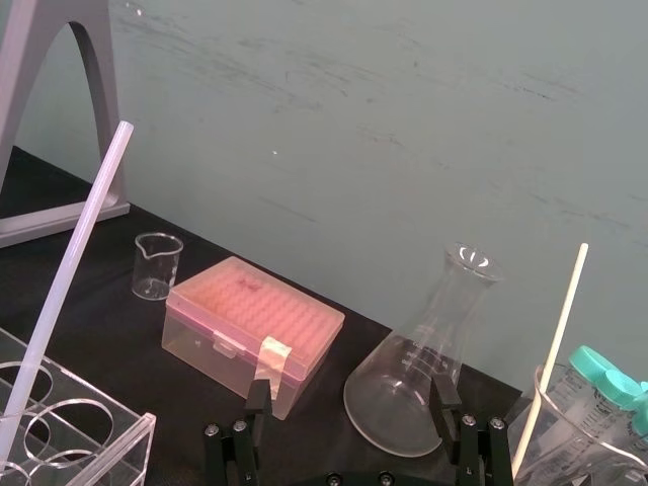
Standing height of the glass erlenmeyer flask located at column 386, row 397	14.8 centimetres
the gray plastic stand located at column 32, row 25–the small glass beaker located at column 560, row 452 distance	46.4 centimetres
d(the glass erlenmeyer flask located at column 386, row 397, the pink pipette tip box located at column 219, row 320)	12.9 centimetres
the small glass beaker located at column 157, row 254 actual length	6.0 centimetres
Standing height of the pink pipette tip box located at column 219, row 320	5.7 centimetres
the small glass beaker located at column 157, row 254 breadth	3.4 centimetres
